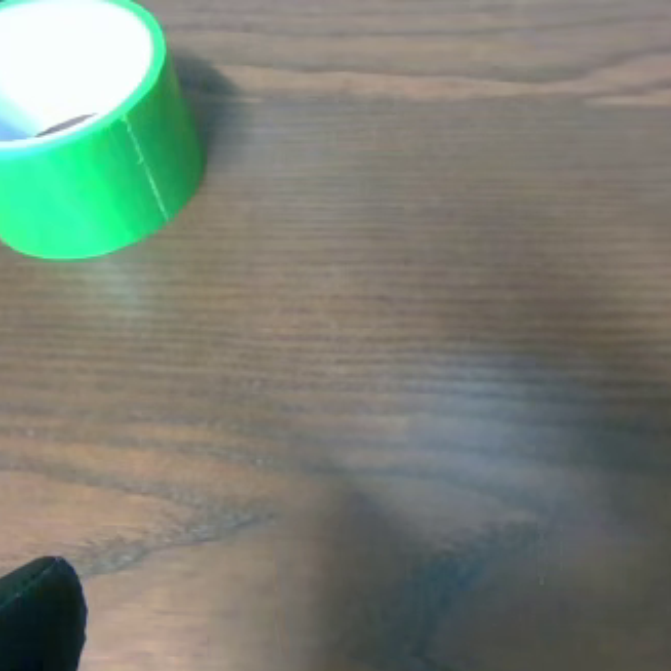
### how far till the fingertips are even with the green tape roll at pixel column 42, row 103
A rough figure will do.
21 cm

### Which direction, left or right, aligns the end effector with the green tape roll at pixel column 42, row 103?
left

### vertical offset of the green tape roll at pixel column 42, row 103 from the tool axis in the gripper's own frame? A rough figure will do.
6 cm up

